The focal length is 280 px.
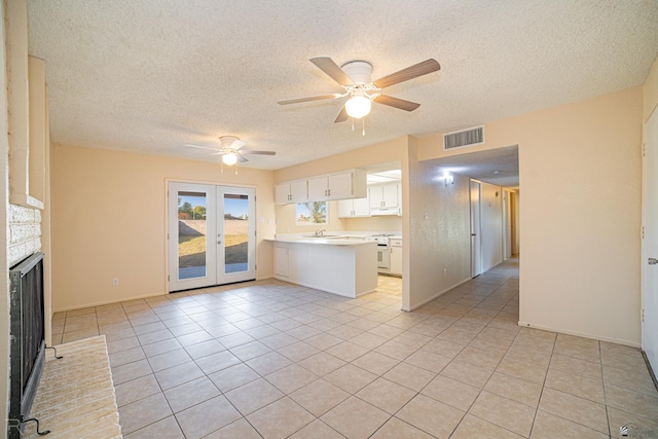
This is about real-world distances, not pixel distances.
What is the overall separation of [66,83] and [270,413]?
3.24m

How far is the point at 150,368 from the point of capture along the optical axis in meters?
2.57

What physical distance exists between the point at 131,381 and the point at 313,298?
2850mm

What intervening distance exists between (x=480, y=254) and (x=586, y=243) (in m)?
3.89

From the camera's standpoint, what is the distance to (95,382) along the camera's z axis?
2240mm

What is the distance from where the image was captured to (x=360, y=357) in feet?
9.01

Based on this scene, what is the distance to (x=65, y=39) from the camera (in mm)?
1906

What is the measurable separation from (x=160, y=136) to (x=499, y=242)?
8.73 metres

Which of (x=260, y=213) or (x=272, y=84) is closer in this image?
(x=272, y=84)

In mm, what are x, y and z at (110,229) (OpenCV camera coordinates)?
(-3668, 173, 4762)

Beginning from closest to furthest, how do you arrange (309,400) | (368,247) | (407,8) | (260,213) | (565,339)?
(407,8)
(309,400)
(565,339)
(368,247)
(260,213)

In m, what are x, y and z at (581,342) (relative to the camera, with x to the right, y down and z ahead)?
(2.63, 1.28, 2.95)

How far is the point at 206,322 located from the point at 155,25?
328cm

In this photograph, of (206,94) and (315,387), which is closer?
(315,387)

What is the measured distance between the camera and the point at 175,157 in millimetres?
5371

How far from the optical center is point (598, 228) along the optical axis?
2971 millimetres

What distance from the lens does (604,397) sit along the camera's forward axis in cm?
207

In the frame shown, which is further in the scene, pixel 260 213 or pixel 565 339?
pixel 260 213

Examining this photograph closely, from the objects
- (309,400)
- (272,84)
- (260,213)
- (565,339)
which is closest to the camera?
(309,400)

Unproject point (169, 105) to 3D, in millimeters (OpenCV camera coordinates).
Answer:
(-1683, -1202, 2986)

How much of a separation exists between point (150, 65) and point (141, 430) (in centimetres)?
260

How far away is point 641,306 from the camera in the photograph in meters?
2.76

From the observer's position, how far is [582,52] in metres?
2.12
